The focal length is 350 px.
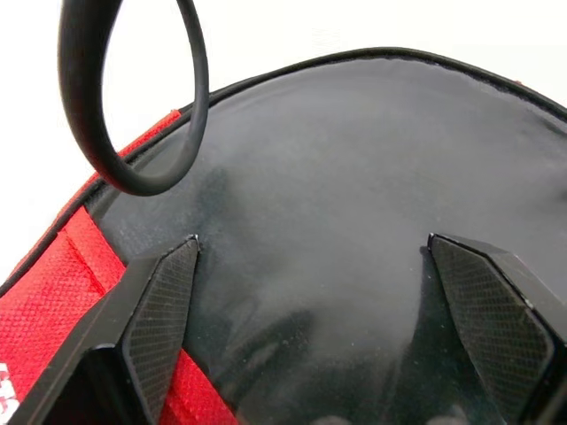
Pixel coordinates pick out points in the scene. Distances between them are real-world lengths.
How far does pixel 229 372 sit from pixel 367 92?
118 millimetres

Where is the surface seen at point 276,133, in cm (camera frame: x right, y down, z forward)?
(-0.1, -3.0, 13.2)

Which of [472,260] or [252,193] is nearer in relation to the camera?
[472,260]

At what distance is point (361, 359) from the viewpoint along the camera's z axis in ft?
0.297

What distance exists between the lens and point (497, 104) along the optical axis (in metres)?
0.143

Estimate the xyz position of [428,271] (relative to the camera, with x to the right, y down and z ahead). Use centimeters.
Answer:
(4.5, 1.8, 10.5)

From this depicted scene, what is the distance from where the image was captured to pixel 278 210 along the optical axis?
0.116 m

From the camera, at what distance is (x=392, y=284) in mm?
102

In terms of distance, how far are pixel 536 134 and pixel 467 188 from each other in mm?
43

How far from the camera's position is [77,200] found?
105 mm

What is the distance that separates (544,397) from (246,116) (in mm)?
118

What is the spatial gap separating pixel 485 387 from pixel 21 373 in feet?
0.367

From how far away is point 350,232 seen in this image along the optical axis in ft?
0.366

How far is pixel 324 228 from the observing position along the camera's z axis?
0.112 meters

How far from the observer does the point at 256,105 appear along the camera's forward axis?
0.138m

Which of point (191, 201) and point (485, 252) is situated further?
point (191, 201)

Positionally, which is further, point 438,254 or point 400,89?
point 400,89
